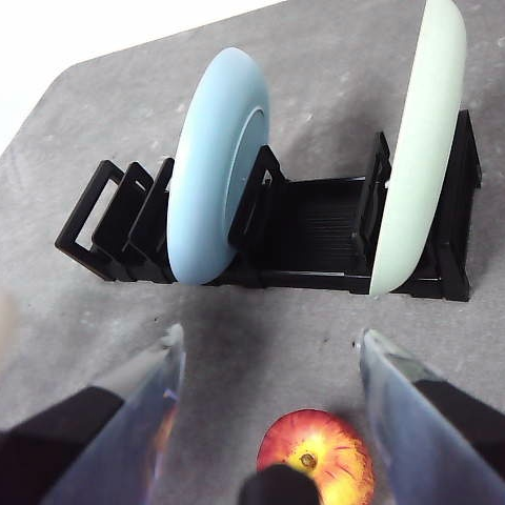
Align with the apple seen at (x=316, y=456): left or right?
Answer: The apple seen at (x=316, y=456)? right.
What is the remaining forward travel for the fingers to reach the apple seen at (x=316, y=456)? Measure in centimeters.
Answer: It's 10.6 cm.
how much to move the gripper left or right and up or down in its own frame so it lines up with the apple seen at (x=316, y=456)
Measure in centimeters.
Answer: The gripper should go 2.7 cm to the right and 14.5 cm down.
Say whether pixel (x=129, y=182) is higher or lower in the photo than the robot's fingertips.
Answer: In the photo, pixel (x=129, y=182) appears higher than the robot's fingertips.
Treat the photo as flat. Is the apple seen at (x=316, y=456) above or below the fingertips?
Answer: In the photo, the apple seen at (x=316, y=456) is below the fingertips.
